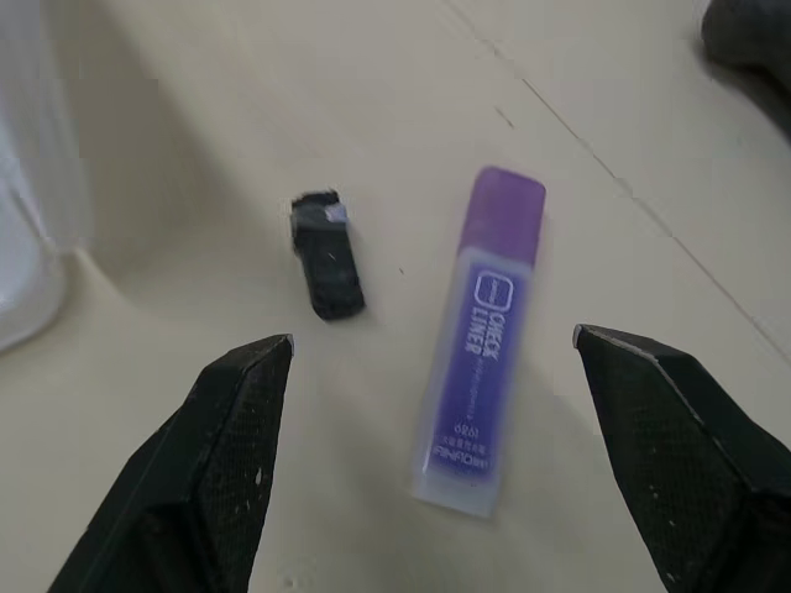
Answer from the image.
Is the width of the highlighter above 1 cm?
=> yes
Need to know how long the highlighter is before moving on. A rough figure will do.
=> about 12 cm
